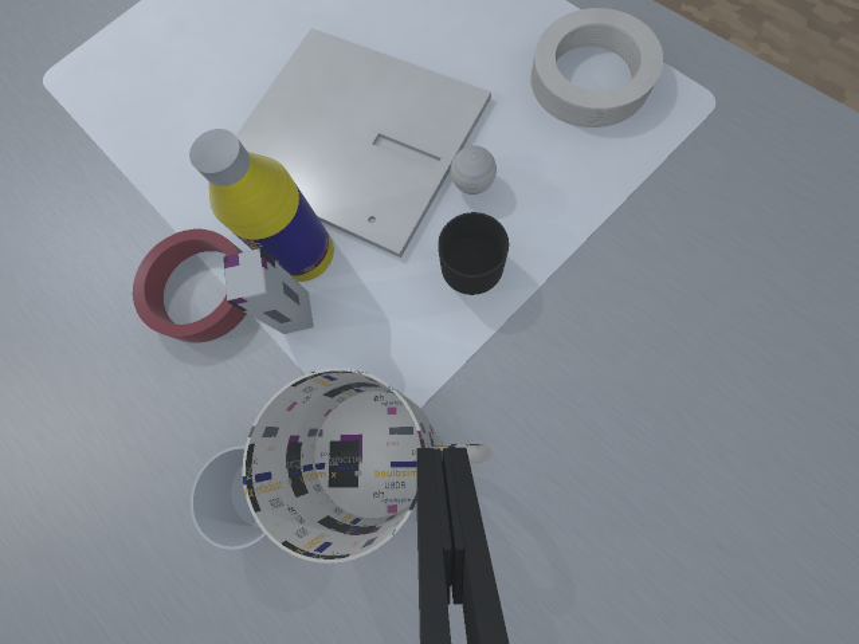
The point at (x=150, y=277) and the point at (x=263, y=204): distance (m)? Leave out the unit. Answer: 0.168
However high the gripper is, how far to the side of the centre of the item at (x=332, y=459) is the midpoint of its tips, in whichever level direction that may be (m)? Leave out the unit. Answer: 0.061
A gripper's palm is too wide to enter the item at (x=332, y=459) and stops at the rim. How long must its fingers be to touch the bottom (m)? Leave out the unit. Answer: 0.108
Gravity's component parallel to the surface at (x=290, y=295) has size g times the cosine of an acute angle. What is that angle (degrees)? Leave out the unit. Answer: 0
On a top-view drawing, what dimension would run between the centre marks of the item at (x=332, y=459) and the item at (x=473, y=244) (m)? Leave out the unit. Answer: 0.174
